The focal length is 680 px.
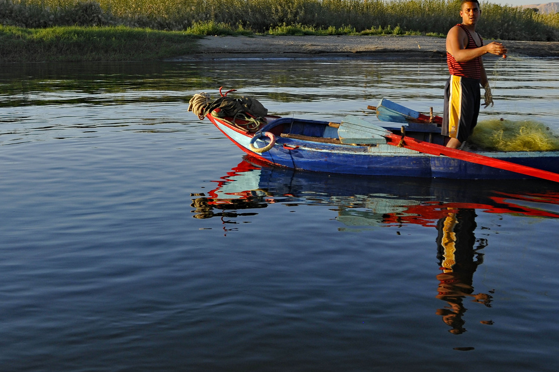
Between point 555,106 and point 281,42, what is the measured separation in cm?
1863

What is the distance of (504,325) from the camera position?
4.34m

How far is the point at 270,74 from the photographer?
23930 millimetres

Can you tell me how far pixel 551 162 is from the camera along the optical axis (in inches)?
314

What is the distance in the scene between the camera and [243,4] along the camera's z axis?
121 ft

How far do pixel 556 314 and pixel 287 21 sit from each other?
1339 inches

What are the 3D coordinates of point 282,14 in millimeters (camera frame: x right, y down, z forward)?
(185, -9362, 37042)

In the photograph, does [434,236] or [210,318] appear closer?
[210,318]

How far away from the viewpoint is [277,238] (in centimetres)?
644

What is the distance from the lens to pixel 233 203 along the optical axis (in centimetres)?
791

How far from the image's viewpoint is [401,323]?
4406mm

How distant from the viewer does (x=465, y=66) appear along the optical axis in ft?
27.1

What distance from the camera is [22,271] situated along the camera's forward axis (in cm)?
553

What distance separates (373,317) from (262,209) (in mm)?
3249

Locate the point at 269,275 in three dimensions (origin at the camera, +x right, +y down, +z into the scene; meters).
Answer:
(-0.07, 0.69, 5.36)

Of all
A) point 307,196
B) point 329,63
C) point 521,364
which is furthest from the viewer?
point 329,63

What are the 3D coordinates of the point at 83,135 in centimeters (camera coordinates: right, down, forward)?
(-338, -88, 1210)

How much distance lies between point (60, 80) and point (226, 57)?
997 cm

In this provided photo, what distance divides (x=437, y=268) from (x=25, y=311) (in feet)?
10.1

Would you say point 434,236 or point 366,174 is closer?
point 434,236

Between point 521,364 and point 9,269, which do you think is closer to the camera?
point 521,364

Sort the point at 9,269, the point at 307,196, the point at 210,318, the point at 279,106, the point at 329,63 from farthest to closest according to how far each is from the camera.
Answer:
the point at 329,63 > the point at 279,106 > the point at 307,196 > the point at 9,269 > the point at 210,318

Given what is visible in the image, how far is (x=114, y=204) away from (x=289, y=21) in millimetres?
30914
